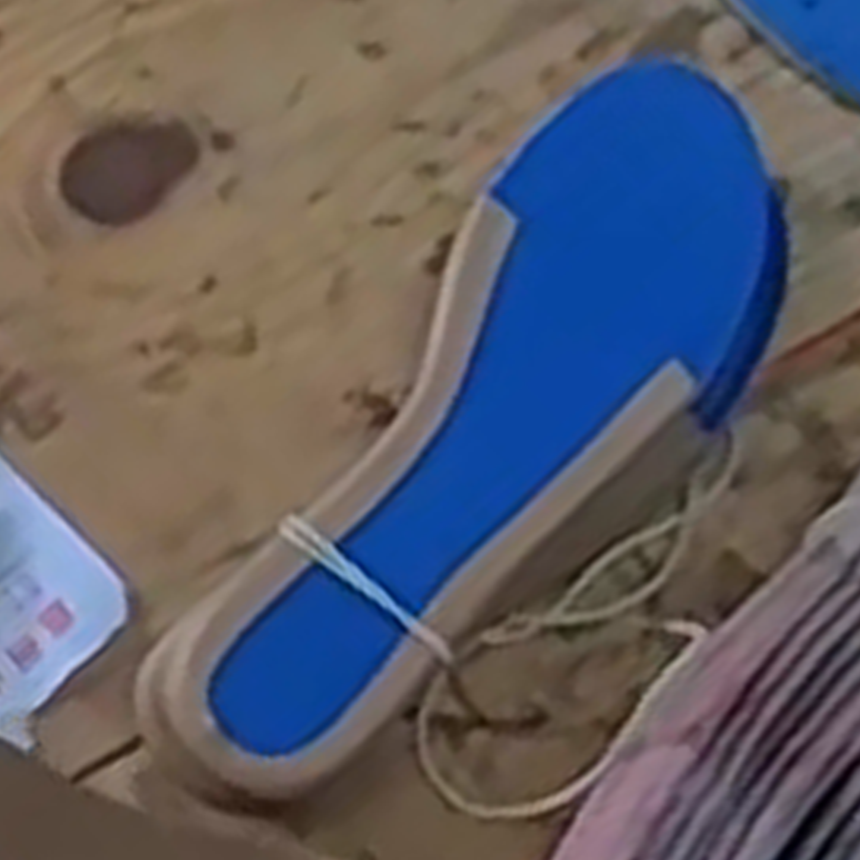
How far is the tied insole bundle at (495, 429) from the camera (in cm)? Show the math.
Edges: (728, 95), (227, 796)
Real size ≈ 23.2 cm
Size in the image = √((728 − 227)² + (796 − 95)²) = 862 px
Focal length ≈ 2390 px
Distance = focal length × real size / size in the image = 2390 × 23.2 / 862 = 64.3 cm
